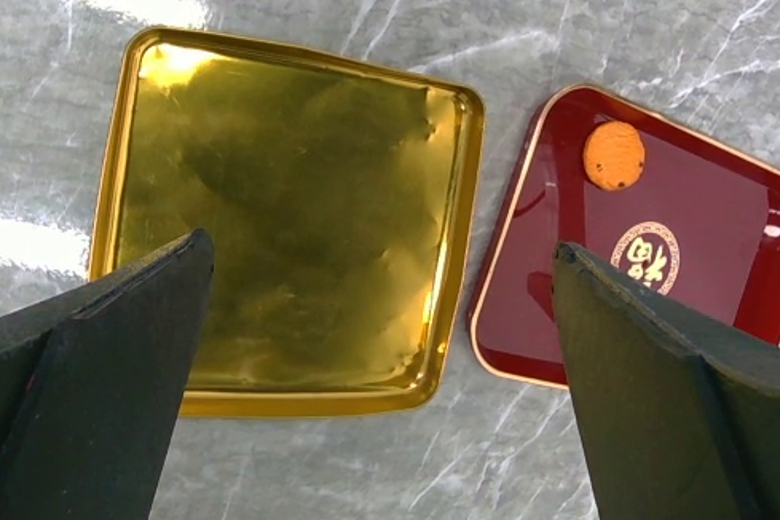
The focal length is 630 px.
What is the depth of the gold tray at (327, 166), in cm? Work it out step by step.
Physical size ≈ 18.1 cm
Edges: (254, 415), (308, 49)
Size in pixels = √((308 − 254)² + (415 − 49)²) = 370 px
Depth = focal length × physical size ÷ size in pixels = 630 × 18.1 ÷ 370 = 30.8 cm
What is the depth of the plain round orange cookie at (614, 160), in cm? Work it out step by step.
Physical size ≈ 4.0 cm
Edges: (614, 122), (614, 190)
Size in pixels = 190 − 122 = 68 px
Depth = focal length × physical size ÷ size in pixels = 630 × 4.0 ÷ 68 = 37.1 cm
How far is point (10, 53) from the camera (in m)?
0.26
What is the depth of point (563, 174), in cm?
36.0
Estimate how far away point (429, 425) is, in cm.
35.2
